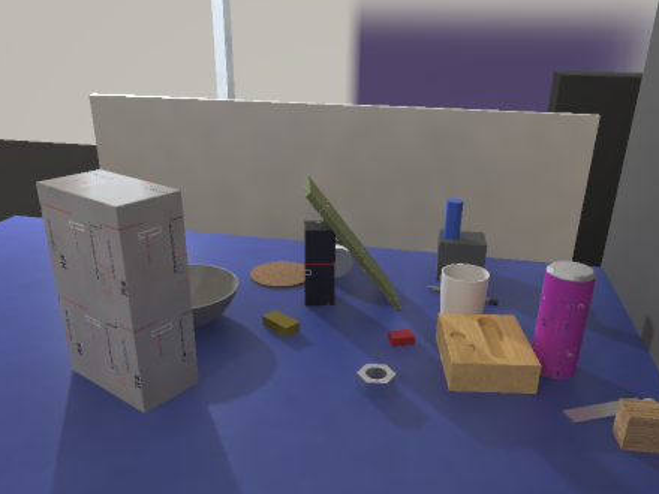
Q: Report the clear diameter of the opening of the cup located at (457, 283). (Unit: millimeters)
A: 59
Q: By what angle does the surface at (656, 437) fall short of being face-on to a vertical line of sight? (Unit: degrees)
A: 90
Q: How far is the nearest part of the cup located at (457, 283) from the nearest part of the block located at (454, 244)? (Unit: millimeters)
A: 121
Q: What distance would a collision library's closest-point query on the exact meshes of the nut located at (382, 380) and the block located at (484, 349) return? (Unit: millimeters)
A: 62
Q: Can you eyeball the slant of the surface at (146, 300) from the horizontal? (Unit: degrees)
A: 90
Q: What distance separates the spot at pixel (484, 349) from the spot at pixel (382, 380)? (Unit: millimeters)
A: 129
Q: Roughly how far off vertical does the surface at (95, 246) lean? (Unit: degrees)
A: 0
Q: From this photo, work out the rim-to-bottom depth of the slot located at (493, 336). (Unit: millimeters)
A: 12
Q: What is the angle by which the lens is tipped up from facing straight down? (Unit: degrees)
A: 69
